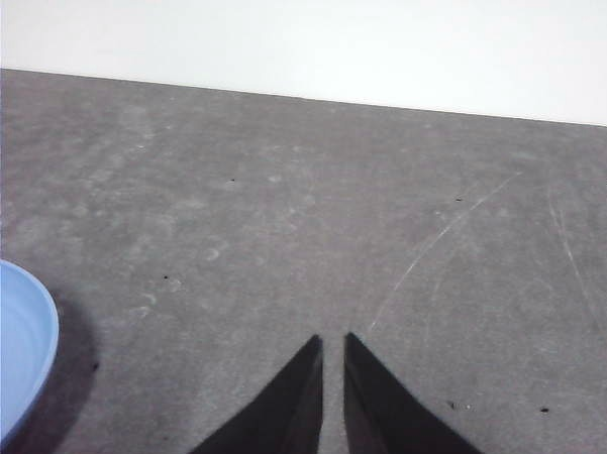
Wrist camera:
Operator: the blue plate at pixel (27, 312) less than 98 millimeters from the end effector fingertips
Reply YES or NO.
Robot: NO
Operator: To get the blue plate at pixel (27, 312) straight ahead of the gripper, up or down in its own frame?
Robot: down
